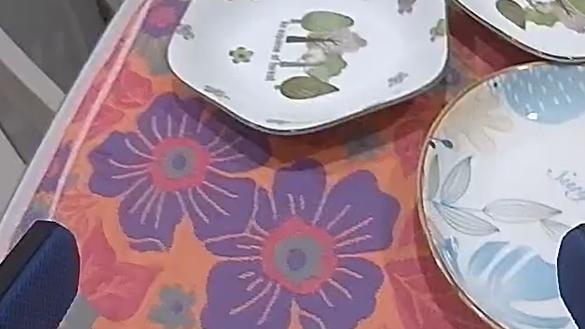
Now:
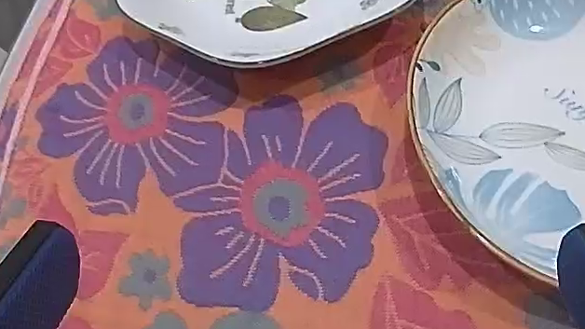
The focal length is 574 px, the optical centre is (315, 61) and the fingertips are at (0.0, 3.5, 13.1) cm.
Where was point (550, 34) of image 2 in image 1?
[560, 118]
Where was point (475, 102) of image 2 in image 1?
[482, 179]
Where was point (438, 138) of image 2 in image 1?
[443, 209]
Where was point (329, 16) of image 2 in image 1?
[358, 90]
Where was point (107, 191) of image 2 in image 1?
[146, 230]
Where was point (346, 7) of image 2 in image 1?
[374, 83]
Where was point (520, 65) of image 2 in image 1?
[528, 146]
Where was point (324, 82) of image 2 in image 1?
[348, 150]
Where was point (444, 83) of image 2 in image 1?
[455, 159]
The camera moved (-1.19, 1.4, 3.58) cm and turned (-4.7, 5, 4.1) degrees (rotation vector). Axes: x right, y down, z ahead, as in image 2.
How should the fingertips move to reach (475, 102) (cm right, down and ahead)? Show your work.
Same point in image 1: (482, 179)
Lens distortion: too large to triangulate
Depth by eye ~ 29.5 cm
Right of the camera ~ 8.5 cm
Down from the camera ~ 2.2 cm
Offset = (right, down, depth) - fingertips = (8.5, 2.2, 29.5) - (0.0, 3.5, 13.1) = (8.5, -1.3, 16.4) cm
Is that point where the fingertips would close? no
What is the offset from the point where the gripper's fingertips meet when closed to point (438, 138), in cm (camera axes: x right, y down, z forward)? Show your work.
Same point in image 1: (443, 209)
Lens distortion: too large to triangulate
Depth by eye ~ 27.0 cm
Right of the camera = (x - centre x) * depth / focal length = (438 - 315) * 27.0 / 574 = 5.8 cm
Down from the camera = (y - centre y) * depth / focal length = (138 - 61) * 27.0 / 574 = 3.6 cm
Offset = (right, down, depth) - fingertips = (5.8, 3.6, 27.0) - (0.0, 3.5, 13.1) = (5.8, 0.1, 13.9) cm
Is that point where the fingertips would close? no
